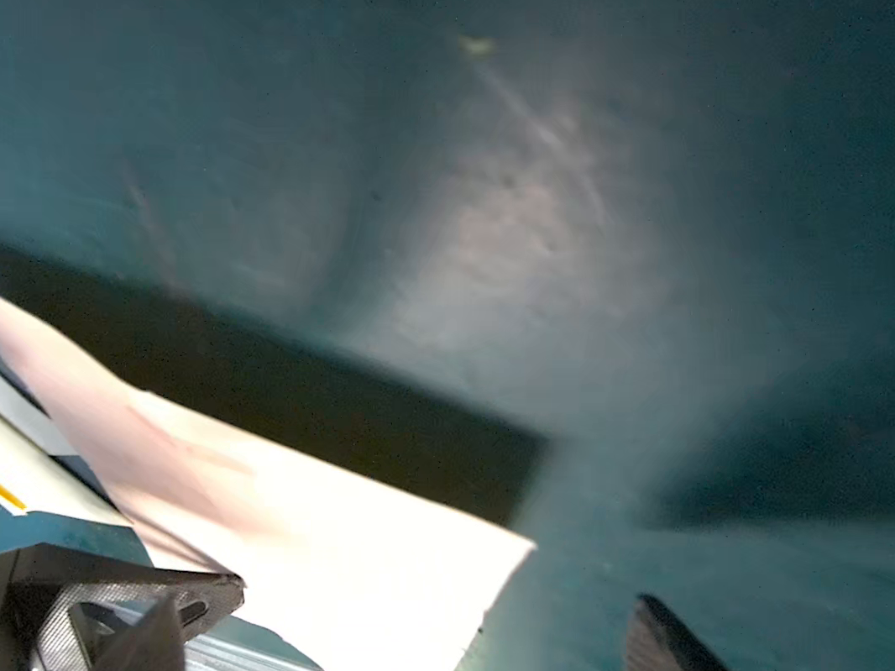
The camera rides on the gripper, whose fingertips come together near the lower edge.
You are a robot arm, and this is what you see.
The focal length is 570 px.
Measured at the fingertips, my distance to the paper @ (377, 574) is 0.07m.
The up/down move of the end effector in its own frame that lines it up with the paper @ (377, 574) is 0.05m down.
